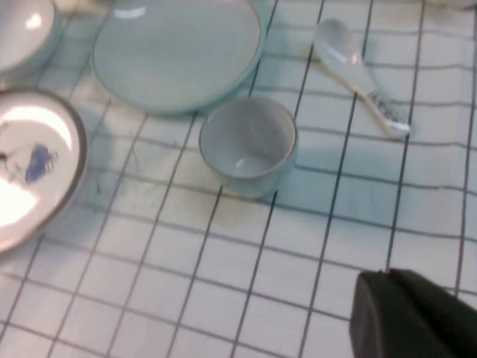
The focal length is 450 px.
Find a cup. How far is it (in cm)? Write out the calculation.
Position in the image: (248, 138)
Edges: (225, 104), (279, 184)
Apparent size = √((279 - 225)² + (184 - 104)²) = 97 px
Actual size ≈ 7.5 cm
Depth = focal length · actual size / apparent size = 450 · 7.5 / 97 = 34.8 cm
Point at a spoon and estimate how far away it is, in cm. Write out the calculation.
Position in the image: (336, 48)
Edges: (320, 22), (398, 137)
Apparent size = √((398 - 320)² + (137 - 22)²) = 139 px
Actual size ≈ 13.1 cm
Depth = focal length · actual size / apparent size = 450 · 13.1 / 139 = 42.4 cm
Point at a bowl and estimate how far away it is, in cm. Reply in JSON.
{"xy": [5, 36], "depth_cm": 54.2}
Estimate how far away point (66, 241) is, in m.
0.410
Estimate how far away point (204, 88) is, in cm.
44.1
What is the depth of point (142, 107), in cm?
44.1
